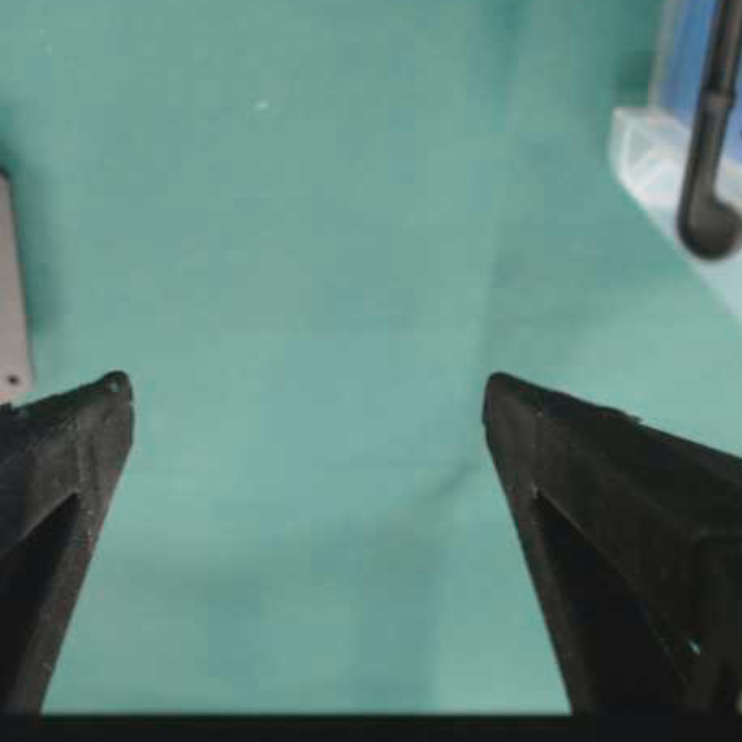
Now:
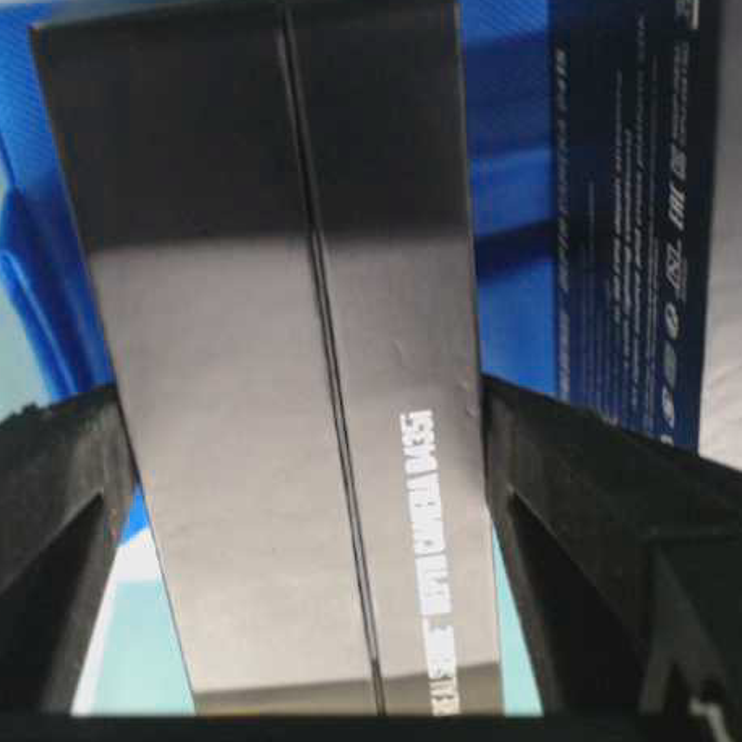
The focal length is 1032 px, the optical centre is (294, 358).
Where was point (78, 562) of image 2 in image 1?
on the gripper
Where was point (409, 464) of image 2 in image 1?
out of view
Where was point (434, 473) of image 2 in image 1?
out of view
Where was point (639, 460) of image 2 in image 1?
on the gripper
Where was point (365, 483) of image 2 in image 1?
out of view
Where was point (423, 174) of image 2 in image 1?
out of view
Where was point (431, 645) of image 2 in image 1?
out of view
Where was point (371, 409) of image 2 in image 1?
out of view
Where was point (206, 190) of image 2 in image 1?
out of view
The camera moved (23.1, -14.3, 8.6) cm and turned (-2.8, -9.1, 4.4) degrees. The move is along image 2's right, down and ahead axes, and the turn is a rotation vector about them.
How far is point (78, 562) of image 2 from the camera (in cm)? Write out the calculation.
Match in image 1: it moves with the camera, so can't triangulate
Estimated depth ≈ 14.4 cm
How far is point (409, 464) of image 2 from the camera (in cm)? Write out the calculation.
Match in image 1: out of view, so can't triangulate
Estimated depth ≈ 15.1 cm
